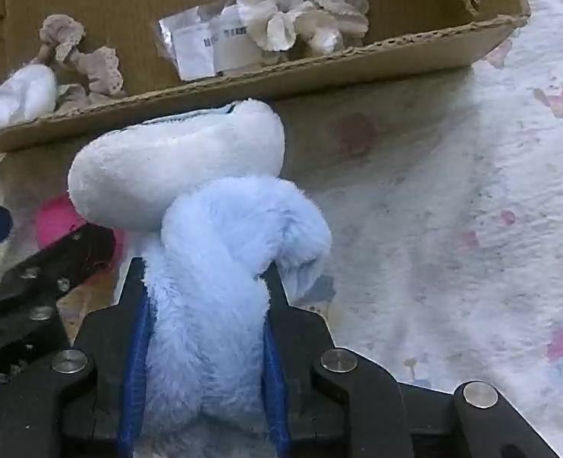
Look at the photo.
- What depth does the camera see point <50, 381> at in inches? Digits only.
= 2.8
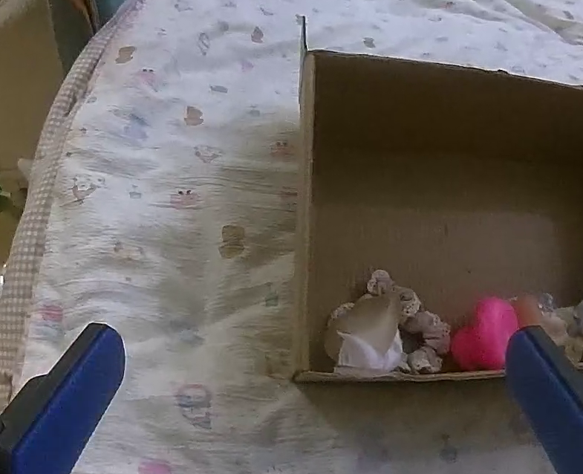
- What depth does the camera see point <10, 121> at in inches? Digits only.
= 30.1
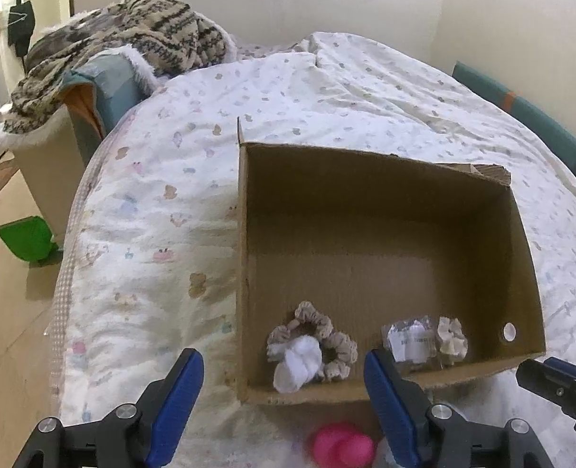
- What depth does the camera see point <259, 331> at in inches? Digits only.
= 9.9
